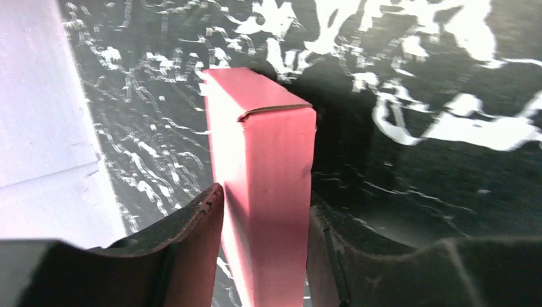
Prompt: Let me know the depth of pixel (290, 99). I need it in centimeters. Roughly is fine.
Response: 10 centimeters

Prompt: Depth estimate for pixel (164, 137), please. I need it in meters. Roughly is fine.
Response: 0.28 meters

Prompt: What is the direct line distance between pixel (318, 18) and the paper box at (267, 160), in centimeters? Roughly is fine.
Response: 7 centimeters

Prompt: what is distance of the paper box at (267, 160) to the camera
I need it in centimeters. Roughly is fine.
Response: 10 centimeters

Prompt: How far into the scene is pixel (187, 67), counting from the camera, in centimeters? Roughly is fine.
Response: 21 centimeters

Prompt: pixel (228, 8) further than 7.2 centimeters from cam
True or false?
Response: true

